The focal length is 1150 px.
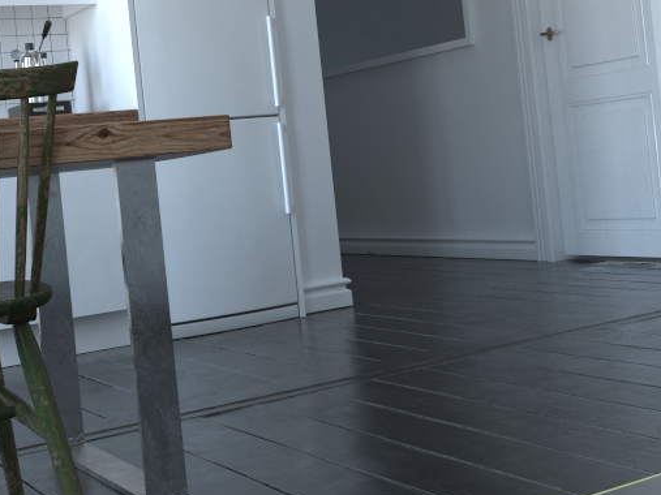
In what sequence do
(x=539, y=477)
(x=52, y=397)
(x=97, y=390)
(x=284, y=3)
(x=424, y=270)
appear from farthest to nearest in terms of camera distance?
(x=424, y=270) > (x=284, y=3) > (x=97, y=390) > (x=539, y=477) > (x=52, y=397)

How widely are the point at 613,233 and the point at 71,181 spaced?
2641 mm

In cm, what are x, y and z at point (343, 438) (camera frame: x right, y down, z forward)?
(3, 42, 259)

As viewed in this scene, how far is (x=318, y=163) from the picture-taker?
4753mm

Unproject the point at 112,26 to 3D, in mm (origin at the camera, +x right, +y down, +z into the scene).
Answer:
(-846, -857, 4389)

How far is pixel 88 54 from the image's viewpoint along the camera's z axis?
466 centimetres

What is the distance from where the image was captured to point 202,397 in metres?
3.18

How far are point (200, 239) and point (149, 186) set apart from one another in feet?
7.26

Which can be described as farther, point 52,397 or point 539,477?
point 539,477

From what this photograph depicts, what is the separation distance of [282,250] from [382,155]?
8.20 ft

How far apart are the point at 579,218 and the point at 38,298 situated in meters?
4.11

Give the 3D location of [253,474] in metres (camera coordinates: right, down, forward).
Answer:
(-0.16, 0.45, 2.36)

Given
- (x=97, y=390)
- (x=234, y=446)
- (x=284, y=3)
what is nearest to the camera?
(x=234, y=446)

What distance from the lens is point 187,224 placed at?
4.36 meters

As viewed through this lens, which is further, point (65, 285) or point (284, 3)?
point (284, 3)

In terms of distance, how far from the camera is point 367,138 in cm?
708

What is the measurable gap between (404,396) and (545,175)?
117 inches

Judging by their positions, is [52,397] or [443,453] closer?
[52,397]

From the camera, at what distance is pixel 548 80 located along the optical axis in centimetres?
570

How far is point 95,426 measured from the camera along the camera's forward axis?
2936 mm

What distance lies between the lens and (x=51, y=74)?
1.87 meters

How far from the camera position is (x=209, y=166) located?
439 centimetres

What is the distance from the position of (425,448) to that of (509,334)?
1356mm
